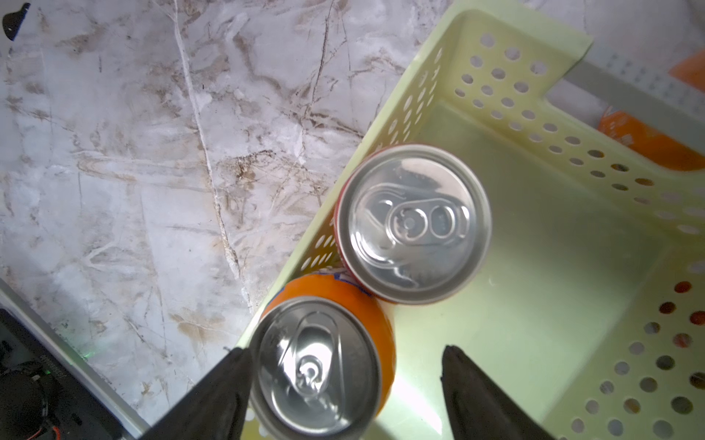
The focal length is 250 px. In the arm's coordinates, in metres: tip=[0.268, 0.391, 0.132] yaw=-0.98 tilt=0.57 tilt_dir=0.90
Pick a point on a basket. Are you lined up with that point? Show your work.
Basket: at (576, 318)
Spot straight below the gripper: (349, 359)
Gap right in the image: about 0.145 m
Gap up in the image: about -0.010 m (as if seen from straight overhead; perspective puts the point's pixel above the landing spot)
Image right, in the arm's axes = (cos(yaw), sin(yaw)) = (cos(-0.98), sin(-0.98)) = (0.557, -0.830)
Image up, in the arm's axes = (-sin(yaw), cos(yaw)) = (0.830, 0.557)
Move = gap right * image right + gap up * image up = 0.145 * (0.557, -0.830) + (-0.010) * (0.830, 0.557) = (0.072, -0.126) m
New position = tip + move = (0.268, 0.391) + (0.072, -0.126) = (0.340, 0.265) m
Length of the move = sqrt(0.072^2 + (-0.126)^2) = 0.145 m
Lined up (within 0.02 m)? 0.145 >= 0.02, so no
